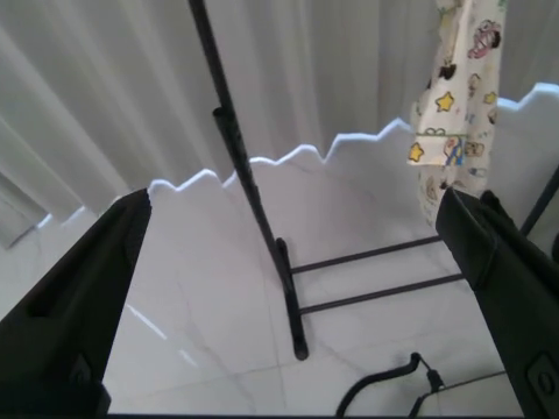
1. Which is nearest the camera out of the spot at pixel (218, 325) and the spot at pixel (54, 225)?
the spot at pixel (218, 325)
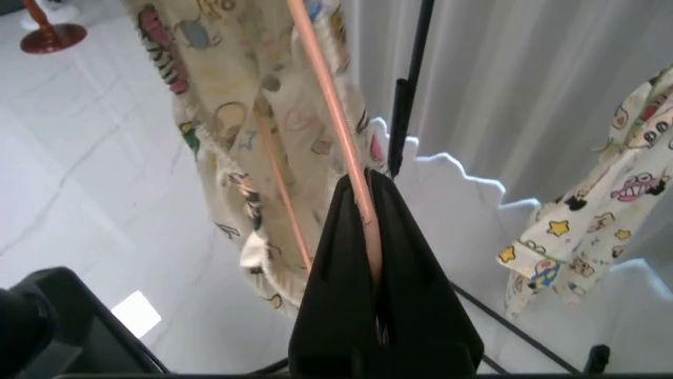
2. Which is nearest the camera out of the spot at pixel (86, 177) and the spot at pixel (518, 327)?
the spot at pixel (518, 327)
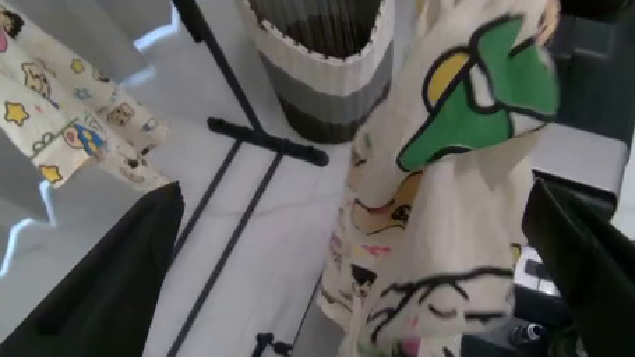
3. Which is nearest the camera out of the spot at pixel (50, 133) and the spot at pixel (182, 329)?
the spot at pixel (50, 133)
